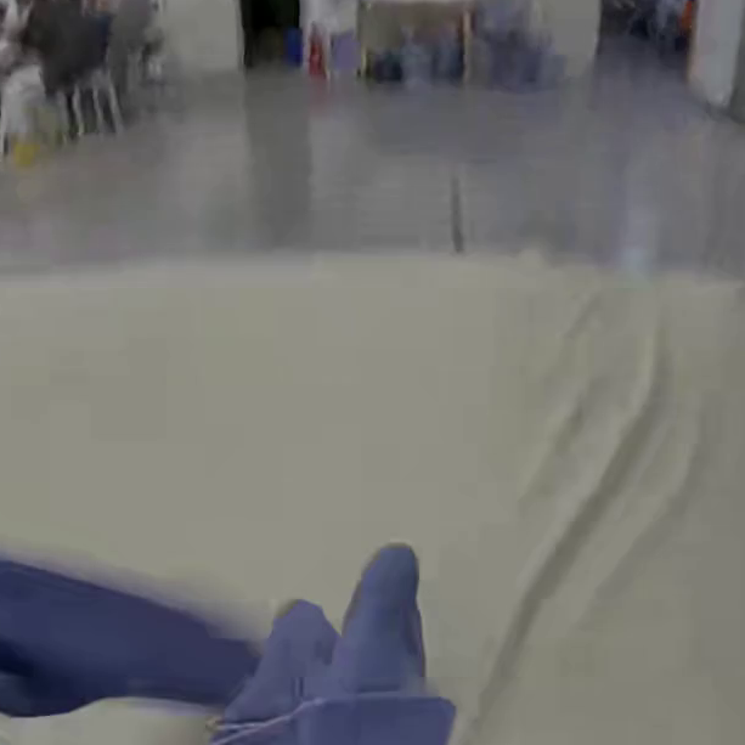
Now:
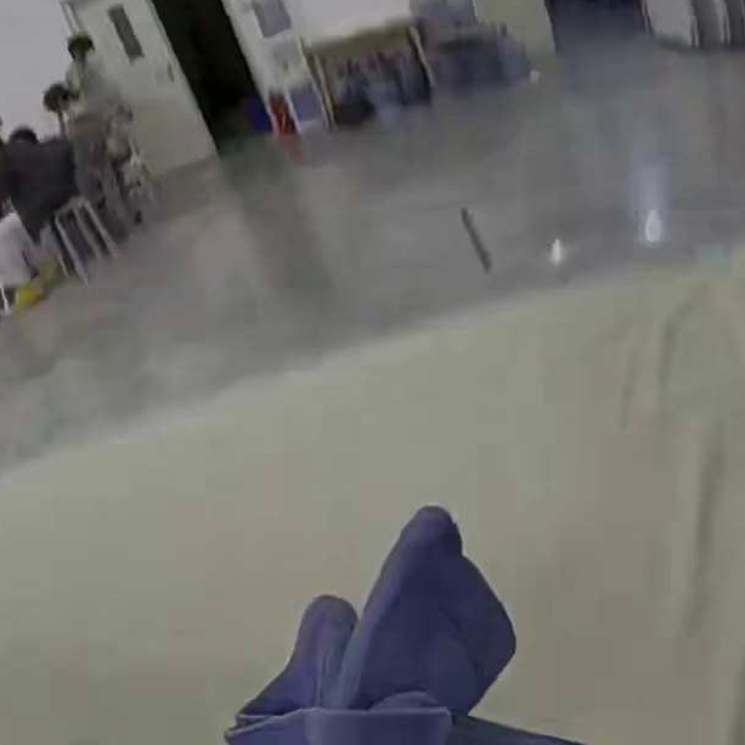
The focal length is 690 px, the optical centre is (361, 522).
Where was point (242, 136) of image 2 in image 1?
[273, 61]
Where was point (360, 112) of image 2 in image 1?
[390, 73]
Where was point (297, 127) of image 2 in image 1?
[327, 68]
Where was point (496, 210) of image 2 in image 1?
[485, 198]
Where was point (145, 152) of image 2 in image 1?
[177, 48]
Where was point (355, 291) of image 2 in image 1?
[335, 229]
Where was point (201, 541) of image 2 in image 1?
[171, 361]
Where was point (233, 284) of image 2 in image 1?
[225, 193]
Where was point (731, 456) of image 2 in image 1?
[601, 402]
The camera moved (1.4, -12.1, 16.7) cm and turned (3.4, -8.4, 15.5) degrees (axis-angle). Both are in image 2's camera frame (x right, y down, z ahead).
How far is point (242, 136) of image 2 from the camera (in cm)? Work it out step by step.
Match in image 1: (273, 61)
Lens distortion: too large to triangulate
Estimated depth ≈ 622.4 cm
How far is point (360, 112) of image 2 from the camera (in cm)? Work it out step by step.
Match in image 1: (390, 73)
Lens distortion: too large to triangulate
Estimated depth ≈ 517.7 cm
